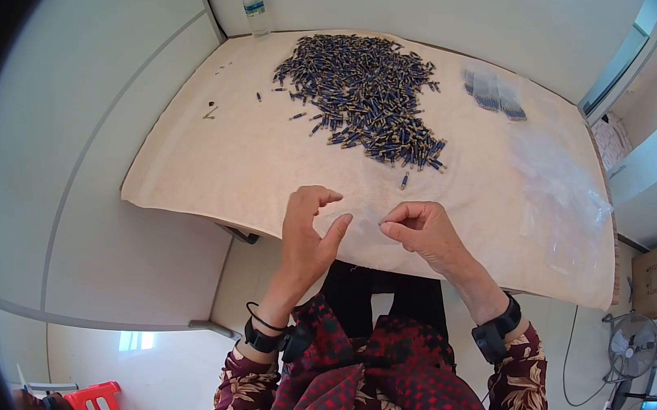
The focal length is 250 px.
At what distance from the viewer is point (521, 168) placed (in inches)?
15.68

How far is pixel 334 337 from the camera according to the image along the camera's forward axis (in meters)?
0.474

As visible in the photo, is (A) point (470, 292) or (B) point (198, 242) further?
(B) point (198, 242)

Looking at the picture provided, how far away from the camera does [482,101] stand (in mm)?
508

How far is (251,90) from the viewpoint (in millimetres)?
588

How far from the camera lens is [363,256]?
15.23 inches

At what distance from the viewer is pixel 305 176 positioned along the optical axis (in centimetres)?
45.9

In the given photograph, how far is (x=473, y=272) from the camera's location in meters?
0.253

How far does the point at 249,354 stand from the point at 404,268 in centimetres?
27.5

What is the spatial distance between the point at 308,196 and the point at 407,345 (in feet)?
1.169

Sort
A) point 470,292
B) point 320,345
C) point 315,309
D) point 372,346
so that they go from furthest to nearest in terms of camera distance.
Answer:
point 315,309 > point 320,345 > point 372,346 > point 470,292

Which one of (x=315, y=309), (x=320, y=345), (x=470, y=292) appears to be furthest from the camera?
(x=315, y=309)

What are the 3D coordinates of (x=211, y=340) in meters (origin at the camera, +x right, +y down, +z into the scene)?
(-0.592, 0.646, 0.987)

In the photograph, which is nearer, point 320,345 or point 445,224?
point 445,224

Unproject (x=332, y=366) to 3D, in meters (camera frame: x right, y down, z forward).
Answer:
(0.001, 0.293, 0.387)

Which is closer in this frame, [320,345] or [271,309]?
[271,309]

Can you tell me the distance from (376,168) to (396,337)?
1.107 ft

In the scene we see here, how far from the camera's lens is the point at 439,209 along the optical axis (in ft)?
0.950

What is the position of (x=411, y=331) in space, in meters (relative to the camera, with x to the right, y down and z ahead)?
(0.170, 0.263, 0.449)

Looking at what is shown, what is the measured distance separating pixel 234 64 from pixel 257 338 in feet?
2.485

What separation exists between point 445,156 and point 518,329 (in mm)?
345

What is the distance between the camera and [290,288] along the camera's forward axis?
28.5 centimetres

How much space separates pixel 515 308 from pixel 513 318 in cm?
1.4
